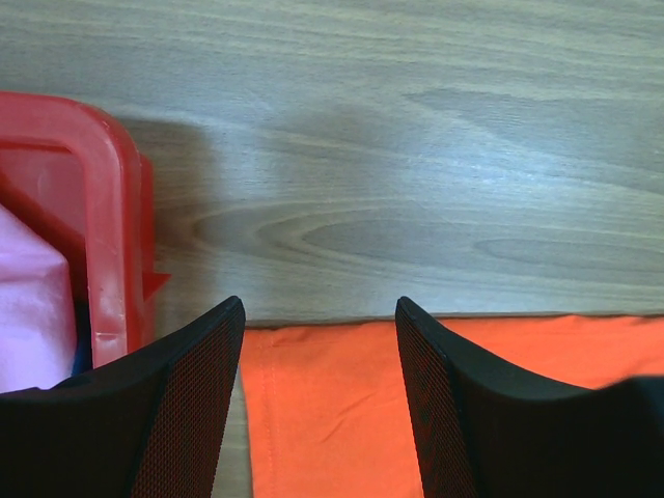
How far are the pincers' tips from the orange cloth @ (330, 435)? In meters, please. Leave out the unit.
0.132
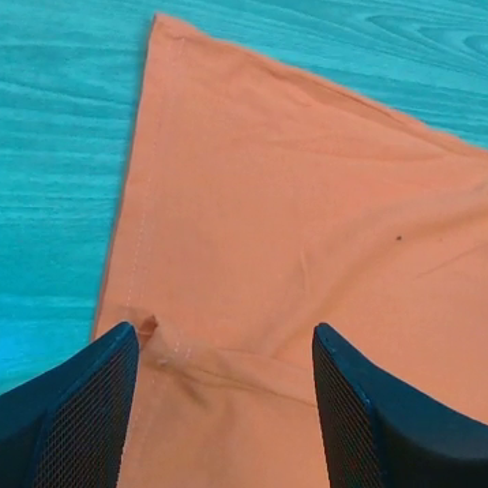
How far are the pincers' tips from the orange cloth @ (291, 203)? In meters, please. Leave out the unit.
0.167
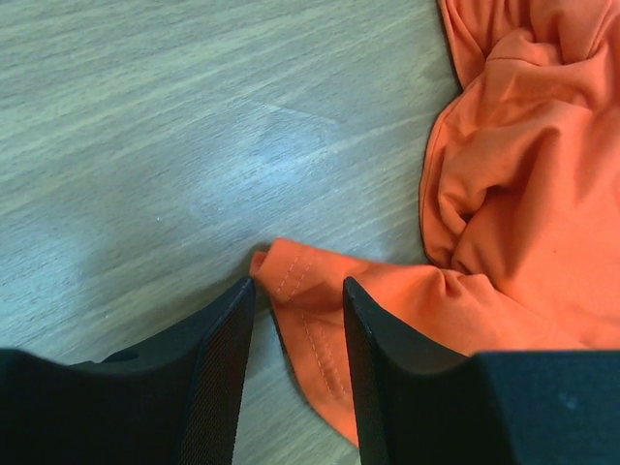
How far are the pincers' tips from the orange cloth @ (519, 188)? In meters, please. Leave out the unit.
0.112
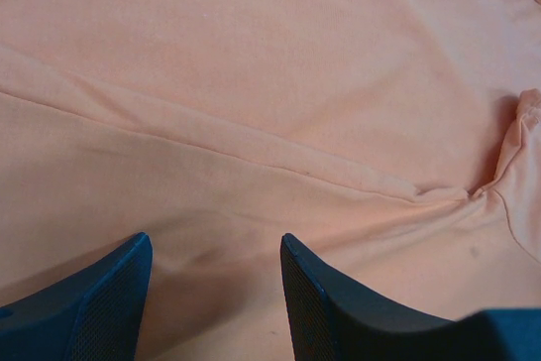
How far are the pincers' tips from the cloth @ (217, 103)? In meters, please. Leave out the unit.
0.064
